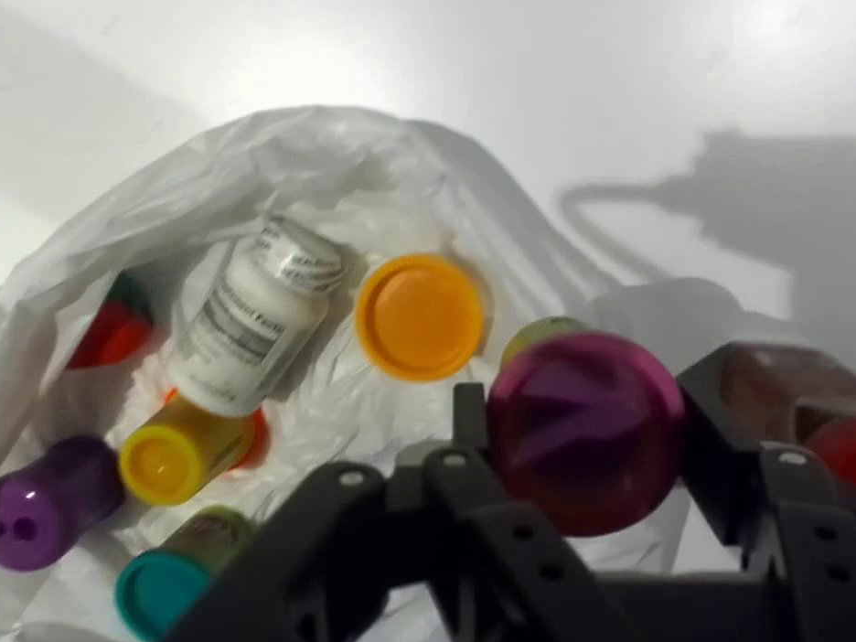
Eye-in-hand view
Could you tell me the width of the white bottle at x=264, y=309, in metres?
0.04
If I'm looking through this camera, how far away is the white bottle at x=264, y=309, in metres?
0.28
So how long's the white bottle at x=264, y=309, in metres?
0.09
